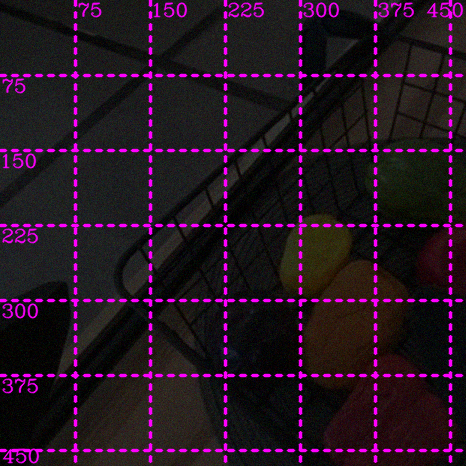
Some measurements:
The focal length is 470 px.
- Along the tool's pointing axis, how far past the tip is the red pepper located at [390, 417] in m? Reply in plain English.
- About 0.111 meters.
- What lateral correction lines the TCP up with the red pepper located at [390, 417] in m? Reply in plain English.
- Something like 0.090 meters right.
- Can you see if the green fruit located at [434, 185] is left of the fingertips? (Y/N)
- N
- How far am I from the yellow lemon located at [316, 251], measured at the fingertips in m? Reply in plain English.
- Distance is 0.243 meters.
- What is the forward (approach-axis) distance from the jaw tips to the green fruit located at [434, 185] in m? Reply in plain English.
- Roughly 0.234 meters ahead of the tips.
